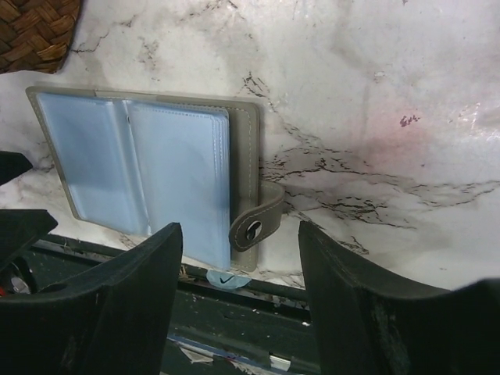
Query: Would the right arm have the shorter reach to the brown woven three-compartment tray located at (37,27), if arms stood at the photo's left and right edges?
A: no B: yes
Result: A
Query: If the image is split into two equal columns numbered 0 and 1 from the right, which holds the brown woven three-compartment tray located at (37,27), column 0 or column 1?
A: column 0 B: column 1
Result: B
